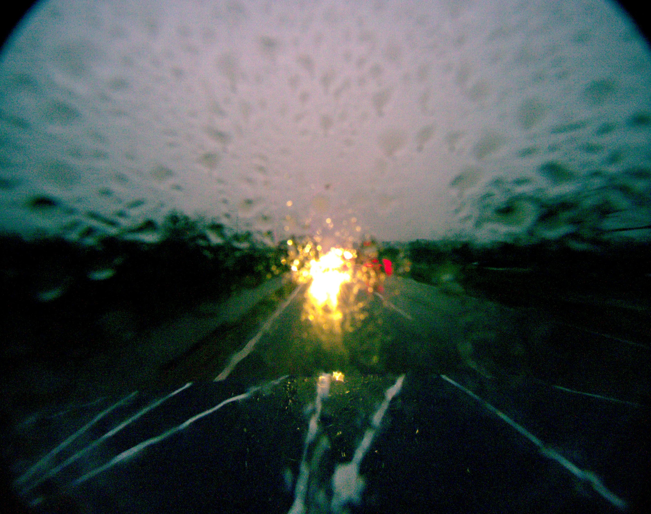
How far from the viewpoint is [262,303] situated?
30.8 ft

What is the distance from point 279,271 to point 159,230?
60707 mm

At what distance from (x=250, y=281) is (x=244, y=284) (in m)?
1.44

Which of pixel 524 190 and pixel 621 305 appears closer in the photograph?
pixel 621 305

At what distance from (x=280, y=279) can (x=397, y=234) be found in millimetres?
17848

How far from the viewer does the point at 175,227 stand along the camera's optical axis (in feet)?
219

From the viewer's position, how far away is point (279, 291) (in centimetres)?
1262

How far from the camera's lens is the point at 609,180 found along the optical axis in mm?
14565

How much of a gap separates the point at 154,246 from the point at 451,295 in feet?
138

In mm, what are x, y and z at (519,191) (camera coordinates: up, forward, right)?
(4618, 15526, 13107)

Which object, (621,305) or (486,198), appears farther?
(486,198)

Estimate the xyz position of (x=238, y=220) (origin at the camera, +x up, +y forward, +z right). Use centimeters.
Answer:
(847, 5026, -1931)

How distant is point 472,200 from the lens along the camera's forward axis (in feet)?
54.5

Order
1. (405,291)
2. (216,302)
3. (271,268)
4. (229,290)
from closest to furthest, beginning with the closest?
(216,302) < (405,291) < (229,290) < (271,268)

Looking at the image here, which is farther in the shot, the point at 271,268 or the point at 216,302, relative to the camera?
the point at 271,268

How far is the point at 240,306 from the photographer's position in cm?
906

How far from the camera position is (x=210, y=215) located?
166ft

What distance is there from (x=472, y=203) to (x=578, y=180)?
206 inches

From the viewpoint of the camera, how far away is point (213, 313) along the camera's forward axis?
26.2ft

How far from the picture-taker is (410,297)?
884 cm

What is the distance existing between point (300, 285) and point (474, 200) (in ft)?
45.5

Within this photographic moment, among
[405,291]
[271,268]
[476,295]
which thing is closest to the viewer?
[405,291]

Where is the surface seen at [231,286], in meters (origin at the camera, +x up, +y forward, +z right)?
(-1.68, 14.33, -5.94)
